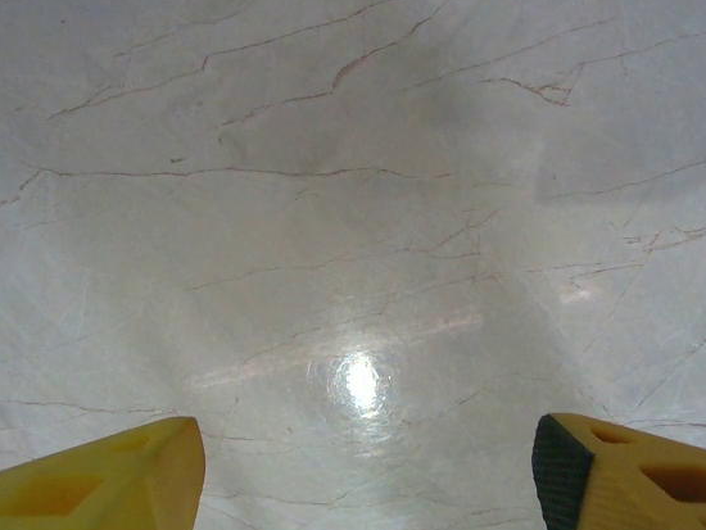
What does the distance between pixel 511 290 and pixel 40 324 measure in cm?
15.0

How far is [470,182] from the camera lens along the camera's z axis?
0.435 ft

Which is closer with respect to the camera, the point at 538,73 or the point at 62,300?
the point at 538,73

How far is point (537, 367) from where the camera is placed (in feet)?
0.486

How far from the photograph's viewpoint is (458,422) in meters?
0.158

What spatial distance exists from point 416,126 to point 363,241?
0.035 metres

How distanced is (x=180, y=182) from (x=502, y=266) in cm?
9.3

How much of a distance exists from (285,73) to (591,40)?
0.247 ft

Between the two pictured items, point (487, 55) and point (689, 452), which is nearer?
point (689, 452)

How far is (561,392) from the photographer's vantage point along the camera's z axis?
0.150m

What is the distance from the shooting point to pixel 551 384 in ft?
0.490

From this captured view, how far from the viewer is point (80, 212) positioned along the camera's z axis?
0.150 m

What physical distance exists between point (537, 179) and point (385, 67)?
0.159 ft

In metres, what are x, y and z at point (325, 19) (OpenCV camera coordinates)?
(-0.007, -0.061, 0.123)

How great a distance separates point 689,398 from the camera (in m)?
0.145

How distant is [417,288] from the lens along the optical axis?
0.474 feet

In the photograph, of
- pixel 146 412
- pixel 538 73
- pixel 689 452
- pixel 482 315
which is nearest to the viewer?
pixel 689 452

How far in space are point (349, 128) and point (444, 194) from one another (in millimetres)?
31

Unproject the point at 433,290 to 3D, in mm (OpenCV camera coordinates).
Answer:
(23, 7, 144)

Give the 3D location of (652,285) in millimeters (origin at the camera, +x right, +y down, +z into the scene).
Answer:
(82, 6, 135)

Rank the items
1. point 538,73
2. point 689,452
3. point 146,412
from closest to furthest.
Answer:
point 689,452 → point 538,73 → point 146,412

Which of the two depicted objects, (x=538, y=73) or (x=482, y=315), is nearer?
(x=538, y=73)

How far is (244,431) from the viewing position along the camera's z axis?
17.0 cm
